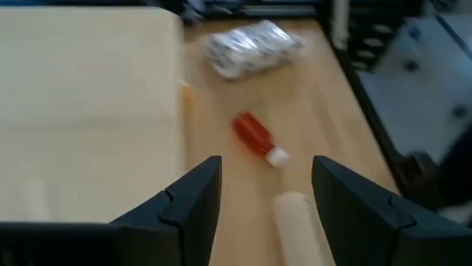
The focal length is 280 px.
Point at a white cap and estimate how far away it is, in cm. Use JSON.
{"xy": [277, 156], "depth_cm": 44.4}
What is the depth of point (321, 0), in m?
0.671
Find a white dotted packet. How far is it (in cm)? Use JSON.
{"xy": [253, 48], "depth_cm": 54.4}
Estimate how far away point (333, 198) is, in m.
0.085
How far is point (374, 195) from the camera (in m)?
0.071
